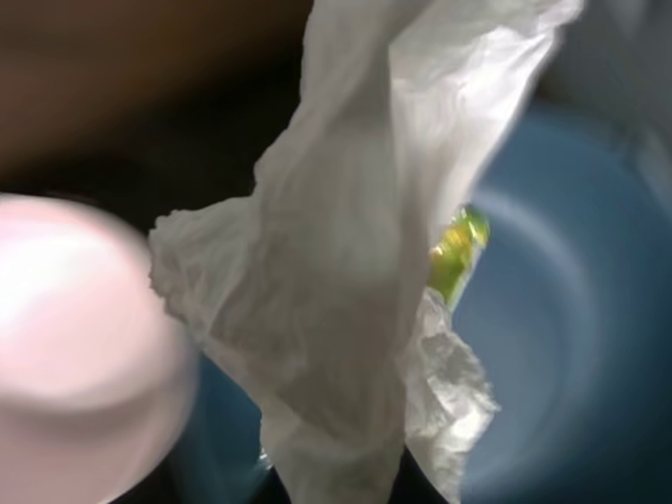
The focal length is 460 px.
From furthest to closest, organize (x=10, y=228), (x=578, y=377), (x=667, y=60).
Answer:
(x=578, y=377)
(x=10, y=228)
(x=667, y=60)

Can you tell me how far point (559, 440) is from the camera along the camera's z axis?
21.0 centimetres

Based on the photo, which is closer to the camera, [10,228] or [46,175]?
[10,228]

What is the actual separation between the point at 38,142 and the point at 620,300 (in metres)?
0.285

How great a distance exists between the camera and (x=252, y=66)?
0.740 feet

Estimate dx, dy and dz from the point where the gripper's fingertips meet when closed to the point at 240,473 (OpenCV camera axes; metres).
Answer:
(-0.037, 0.051, 0.079)

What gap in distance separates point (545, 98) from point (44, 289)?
0.253 metres

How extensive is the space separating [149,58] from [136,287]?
0.376 ft

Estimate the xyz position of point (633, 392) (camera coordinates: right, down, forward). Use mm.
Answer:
(129, 61, 194)

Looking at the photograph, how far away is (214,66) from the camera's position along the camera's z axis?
0.741 feet

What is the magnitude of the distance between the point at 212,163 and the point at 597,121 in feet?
0.594

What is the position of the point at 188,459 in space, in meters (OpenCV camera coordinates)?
(-0.056, 0.079, 0.171)

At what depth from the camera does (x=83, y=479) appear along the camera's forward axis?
17.4 centimetres

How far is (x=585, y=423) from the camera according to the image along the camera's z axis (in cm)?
20.5

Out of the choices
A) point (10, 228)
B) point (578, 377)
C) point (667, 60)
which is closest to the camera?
point (667, 60)

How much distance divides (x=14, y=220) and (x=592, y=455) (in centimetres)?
26.4

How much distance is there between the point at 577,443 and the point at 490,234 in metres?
0.103

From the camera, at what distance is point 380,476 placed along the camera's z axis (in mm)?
60

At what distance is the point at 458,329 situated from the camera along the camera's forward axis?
218 mm

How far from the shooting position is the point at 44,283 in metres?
0.205

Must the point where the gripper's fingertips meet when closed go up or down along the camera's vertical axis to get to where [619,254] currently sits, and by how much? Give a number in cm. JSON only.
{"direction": "up", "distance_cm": 3.3}

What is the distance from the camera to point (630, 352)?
0.197 m

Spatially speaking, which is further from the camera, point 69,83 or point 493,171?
point 69,83

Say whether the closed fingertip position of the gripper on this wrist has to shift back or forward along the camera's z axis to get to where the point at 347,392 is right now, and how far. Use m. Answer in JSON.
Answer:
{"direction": "back", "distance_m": 0.024}

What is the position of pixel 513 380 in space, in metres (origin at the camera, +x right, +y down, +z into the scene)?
(0.085, 0.062, 0.217)

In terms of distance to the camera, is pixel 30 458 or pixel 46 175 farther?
pixel 46 175

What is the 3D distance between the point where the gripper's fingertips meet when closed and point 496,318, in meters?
0.145
